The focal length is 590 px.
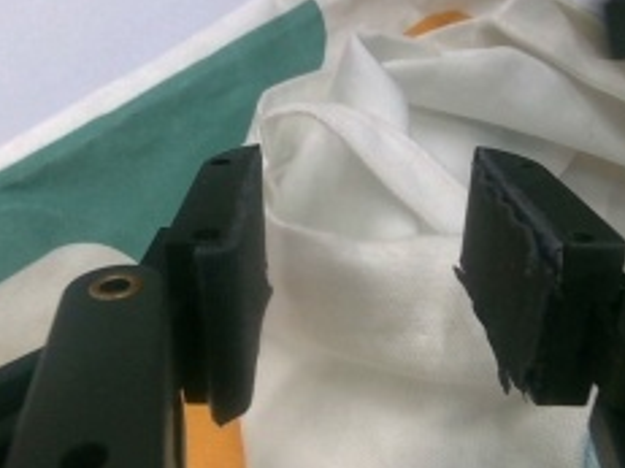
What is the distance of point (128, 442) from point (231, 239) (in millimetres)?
35

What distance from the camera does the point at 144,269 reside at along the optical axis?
83mm

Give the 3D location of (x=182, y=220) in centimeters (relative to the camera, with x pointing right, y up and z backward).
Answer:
(-2.0, 0.2, -9.1)

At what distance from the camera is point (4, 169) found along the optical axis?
184 millimetres

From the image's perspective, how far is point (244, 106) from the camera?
0.777 feet

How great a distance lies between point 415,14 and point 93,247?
0.182 m

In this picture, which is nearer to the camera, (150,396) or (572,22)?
(150,396)

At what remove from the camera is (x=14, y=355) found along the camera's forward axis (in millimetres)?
170

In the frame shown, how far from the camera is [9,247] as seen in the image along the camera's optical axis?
0.178m

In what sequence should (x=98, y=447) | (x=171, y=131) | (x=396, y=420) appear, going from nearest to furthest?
(x=98, y=447)
(x=396, y=420)
(x=171, y=131)

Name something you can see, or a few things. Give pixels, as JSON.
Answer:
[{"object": "tote bag", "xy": [390, 374]}]

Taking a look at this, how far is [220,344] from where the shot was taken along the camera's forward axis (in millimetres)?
86

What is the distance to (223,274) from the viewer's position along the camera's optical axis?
0.082 m

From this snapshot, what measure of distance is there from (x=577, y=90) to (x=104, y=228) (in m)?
0.182

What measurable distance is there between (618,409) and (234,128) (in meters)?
0.184

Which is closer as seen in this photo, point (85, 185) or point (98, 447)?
point (98, 447)

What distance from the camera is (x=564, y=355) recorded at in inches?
3.39

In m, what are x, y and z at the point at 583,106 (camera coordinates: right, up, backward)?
(0.104, 0.049, -0.225)
